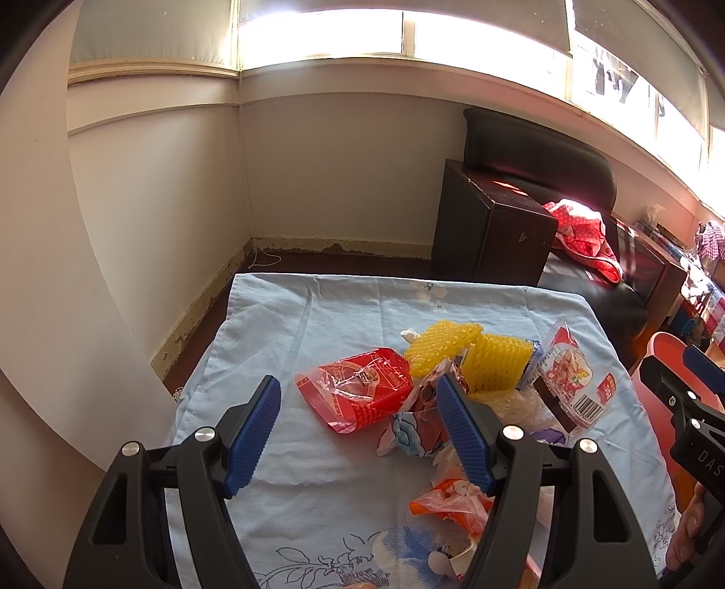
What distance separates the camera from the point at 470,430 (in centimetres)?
7.8

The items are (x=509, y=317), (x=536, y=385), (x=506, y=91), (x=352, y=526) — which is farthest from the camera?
(x=506, y=91)

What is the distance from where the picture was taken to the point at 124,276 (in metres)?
0.595

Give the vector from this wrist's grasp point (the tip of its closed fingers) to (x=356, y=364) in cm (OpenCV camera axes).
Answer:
(-0.3, 1.6, 11.4)

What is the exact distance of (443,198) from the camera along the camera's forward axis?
1.119 meters

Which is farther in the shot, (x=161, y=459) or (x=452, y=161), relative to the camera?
(x=452, y=161)

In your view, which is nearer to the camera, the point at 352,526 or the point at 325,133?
the point at 352,526

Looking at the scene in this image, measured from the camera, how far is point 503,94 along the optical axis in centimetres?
81.2

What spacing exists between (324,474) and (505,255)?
1.957 ft

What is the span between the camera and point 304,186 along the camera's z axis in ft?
4.007

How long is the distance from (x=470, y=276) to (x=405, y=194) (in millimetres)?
712

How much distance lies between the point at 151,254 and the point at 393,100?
1091 mm

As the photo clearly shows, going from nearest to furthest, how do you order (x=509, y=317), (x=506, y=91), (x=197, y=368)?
(x=197, y=368) < (x=509, y=317) < (x=506, y=91)

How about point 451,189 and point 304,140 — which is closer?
point 451,189

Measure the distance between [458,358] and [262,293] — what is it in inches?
9.27

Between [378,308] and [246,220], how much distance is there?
4.031 ft

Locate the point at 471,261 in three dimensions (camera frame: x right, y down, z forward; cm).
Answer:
(28.5, -11.8, 67.1)

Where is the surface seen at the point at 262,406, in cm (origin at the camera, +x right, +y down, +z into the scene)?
(-3.6, 3.6, 9.3)

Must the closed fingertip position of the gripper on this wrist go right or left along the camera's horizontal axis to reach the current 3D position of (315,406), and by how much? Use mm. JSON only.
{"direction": "left", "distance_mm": 37}

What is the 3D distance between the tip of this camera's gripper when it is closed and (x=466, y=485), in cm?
10.3

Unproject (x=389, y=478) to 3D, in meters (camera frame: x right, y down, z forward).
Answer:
(0.022, 0.127, 0.179)

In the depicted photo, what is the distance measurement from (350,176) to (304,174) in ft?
0.697

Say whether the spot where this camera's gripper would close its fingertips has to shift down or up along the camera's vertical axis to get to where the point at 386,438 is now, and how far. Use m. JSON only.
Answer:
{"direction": "down", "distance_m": 0.065}

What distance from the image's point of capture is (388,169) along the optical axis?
114.2 centimetres

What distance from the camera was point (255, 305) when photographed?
0.985ft

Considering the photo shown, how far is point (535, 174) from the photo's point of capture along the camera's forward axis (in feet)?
2.881

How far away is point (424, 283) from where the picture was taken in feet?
1.146
